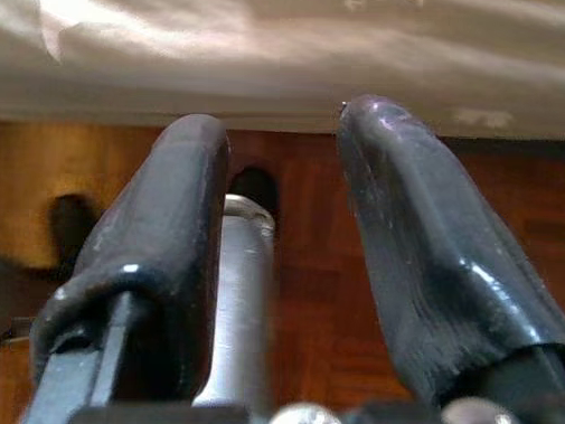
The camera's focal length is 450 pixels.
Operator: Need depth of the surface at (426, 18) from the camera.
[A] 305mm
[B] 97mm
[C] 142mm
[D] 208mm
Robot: [D] 208mm
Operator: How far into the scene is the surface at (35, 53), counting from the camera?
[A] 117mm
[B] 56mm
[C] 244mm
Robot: [C] 244mm
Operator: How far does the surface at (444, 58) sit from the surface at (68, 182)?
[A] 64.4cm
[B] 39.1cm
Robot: [A] 64.4cm
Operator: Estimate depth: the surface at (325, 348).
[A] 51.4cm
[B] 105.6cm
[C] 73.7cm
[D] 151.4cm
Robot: [C] 73.7cm
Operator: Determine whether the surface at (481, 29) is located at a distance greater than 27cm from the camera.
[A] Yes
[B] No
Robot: [B] No
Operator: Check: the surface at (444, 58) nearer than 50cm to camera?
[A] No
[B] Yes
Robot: [B] Yes
